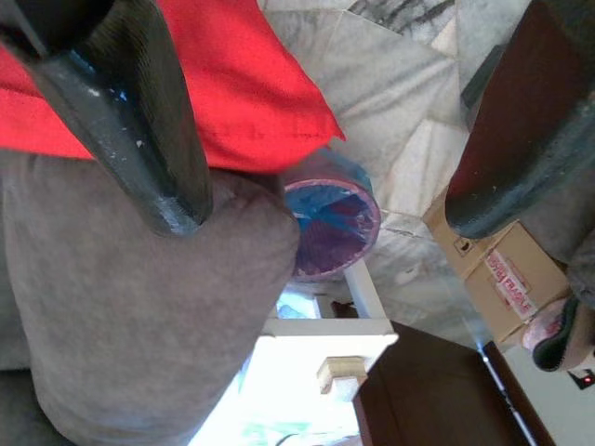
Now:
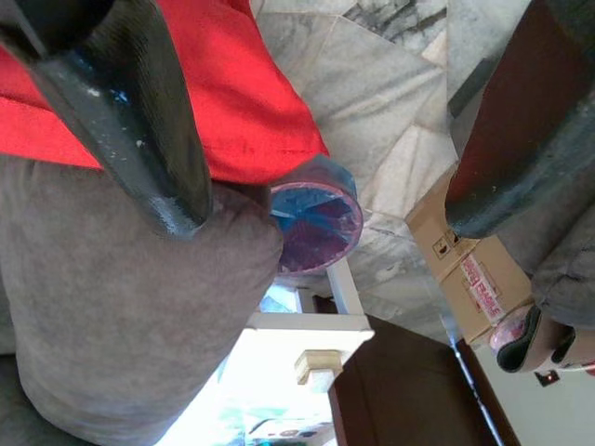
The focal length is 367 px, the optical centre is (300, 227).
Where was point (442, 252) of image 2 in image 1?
[464, 249]
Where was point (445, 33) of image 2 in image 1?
[455, 22]
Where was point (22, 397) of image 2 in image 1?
[39, 412]
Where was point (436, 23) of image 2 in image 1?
[444, 11]
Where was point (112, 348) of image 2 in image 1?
[124, 353]
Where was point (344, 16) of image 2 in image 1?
[349, 10]
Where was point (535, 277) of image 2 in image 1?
[570, 265]
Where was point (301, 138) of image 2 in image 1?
[314, 121]
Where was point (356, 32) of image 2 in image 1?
[362, 26]
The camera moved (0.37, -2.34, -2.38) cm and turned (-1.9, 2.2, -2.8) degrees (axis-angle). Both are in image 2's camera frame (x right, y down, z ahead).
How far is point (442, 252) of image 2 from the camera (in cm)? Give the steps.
Match in image 1: (464, 249)
Lens distortion: small
Without the rotation = (464, 249) rotated by (1.9, -2.2, 2.8) degrees = (446, 244)
Disparity in y = 244 − 252 = -8 px, too small to triangulate
Depth by eye ≈ 101.0 cm
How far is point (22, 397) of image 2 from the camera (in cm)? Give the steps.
Match in image 1: (39, 412)
Lens distortion: small
Without the rotation = (39, 412) rotated by (1.9, -2.2, 2.8) degrees = (13, 389)
Disparity in x = 13 − 22 = -9 px, too small to triangulate
Depth by eye ≈ 60.6 cm
